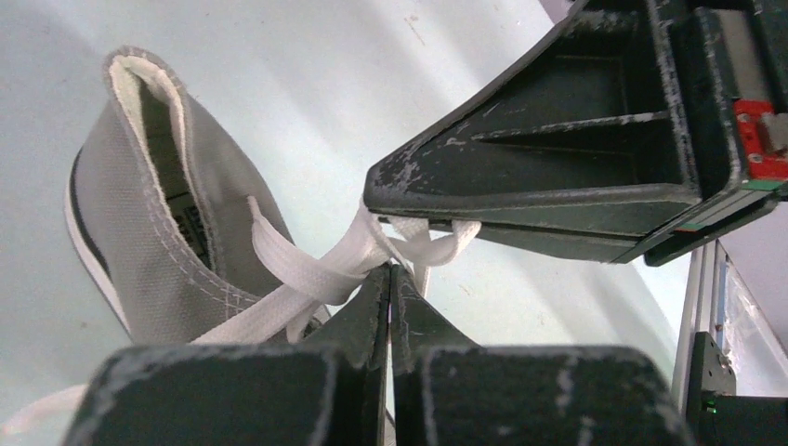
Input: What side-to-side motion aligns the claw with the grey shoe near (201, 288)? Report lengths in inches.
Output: 1.8 inches to the left.
